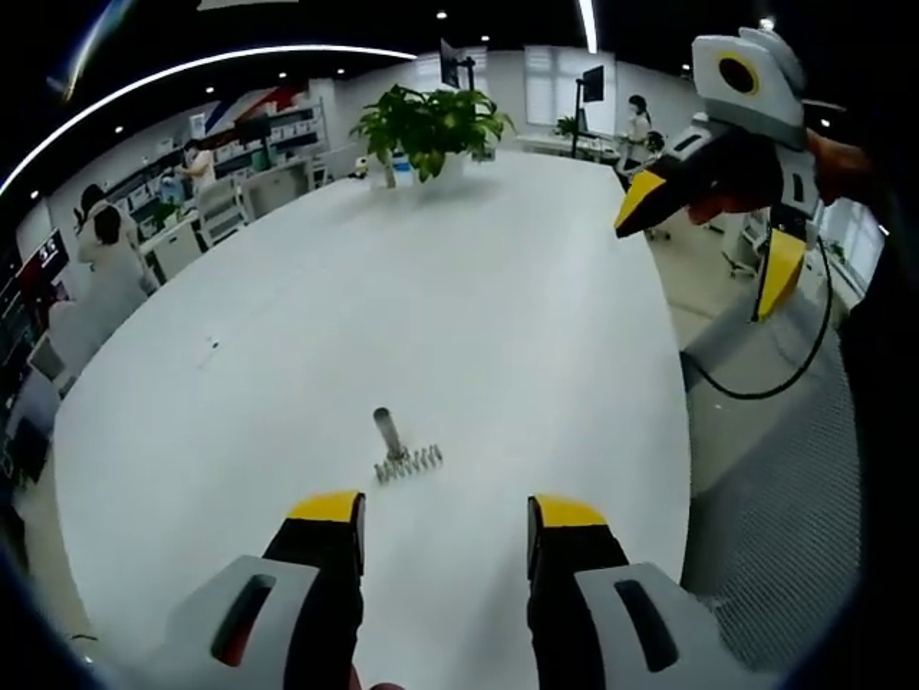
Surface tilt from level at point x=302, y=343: 0 deg
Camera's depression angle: 43 deg
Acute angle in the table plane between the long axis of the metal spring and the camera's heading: 71 deg
